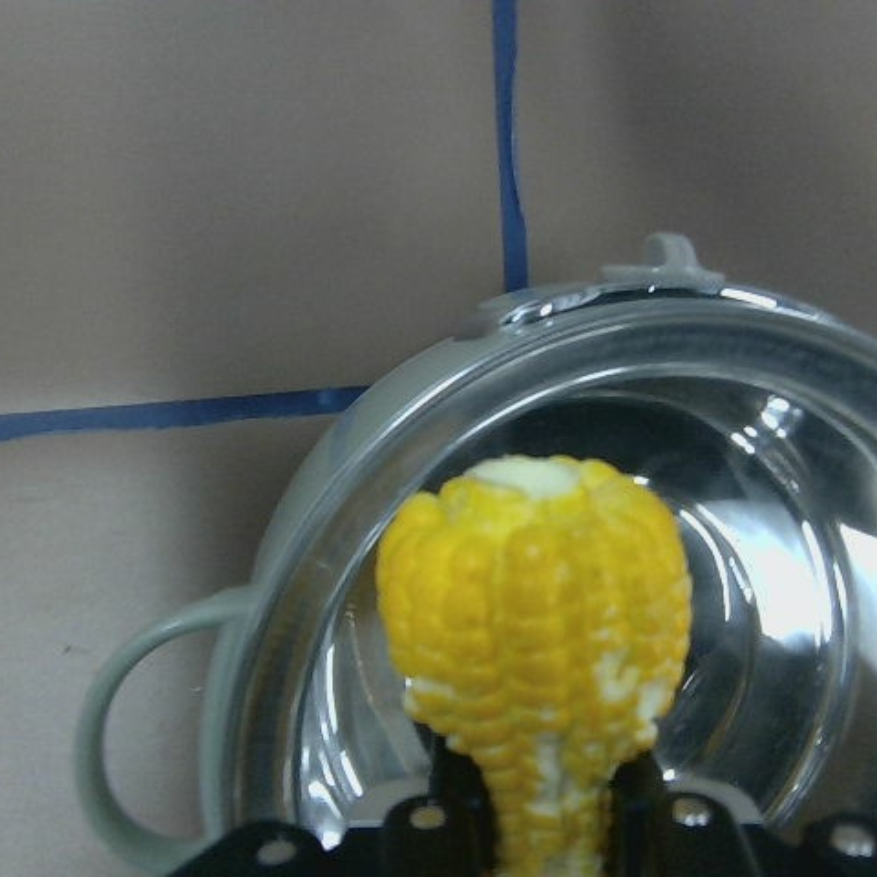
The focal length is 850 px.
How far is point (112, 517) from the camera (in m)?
0.326
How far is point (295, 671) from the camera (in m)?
0.214
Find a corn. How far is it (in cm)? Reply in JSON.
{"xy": [532, 583], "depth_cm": 12.0}
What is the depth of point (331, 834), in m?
0.241
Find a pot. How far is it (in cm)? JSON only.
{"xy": [866, 547], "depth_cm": 27.9}
